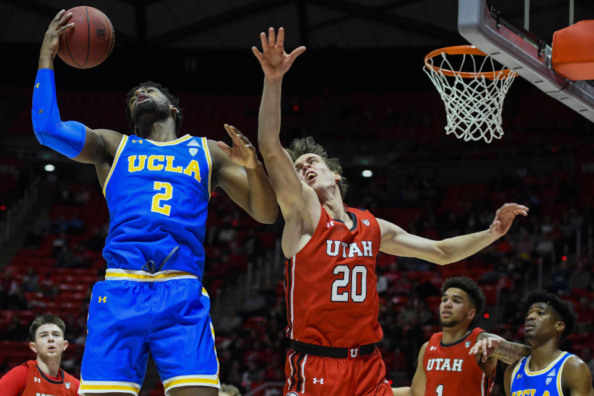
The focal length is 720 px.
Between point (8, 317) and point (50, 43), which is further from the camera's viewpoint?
point (8, 317)

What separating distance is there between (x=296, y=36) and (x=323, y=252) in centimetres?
1723

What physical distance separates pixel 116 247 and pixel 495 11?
286 centimetres

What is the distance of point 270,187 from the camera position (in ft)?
12.6

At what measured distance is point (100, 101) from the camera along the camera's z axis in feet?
71.6

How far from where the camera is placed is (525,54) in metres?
4.86

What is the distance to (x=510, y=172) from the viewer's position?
58.3 feet

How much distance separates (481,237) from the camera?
181 inches

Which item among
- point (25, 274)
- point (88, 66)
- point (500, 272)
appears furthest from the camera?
point (25, 274)

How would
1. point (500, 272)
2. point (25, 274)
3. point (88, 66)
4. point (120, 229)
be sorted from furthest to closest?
point (25, 274)
point (500, 272)
point (88, 66)
point (120, 229)

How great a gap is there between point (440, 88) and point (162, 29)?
15746 mm

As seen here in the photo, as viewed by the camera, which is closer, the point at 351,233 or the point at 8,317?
the point at 351,233

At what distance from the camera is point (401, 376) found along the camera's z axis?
11227mm

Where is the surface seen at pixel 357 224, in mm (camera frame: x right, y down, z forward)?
(349, 152, 4188)

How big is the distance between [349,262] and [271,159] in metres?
0.72

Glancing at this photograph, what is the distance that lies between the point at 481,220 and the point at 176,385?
43.2ft

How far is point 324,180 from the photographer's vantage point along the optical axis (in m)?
4.33

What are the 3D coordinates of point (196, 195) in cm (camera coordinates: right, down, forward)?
(-51, -1, 366)

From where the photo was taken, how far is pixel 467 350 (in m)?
5.82

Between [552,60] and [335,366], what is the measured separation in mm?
2684

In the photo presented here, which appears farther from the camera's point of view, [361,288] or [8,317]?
[8,317]

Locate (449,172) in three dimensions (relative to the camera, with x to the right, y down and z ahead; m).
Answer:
(4.04, -0.66, 19.16)

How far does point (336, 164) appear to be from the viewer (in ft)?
15.2
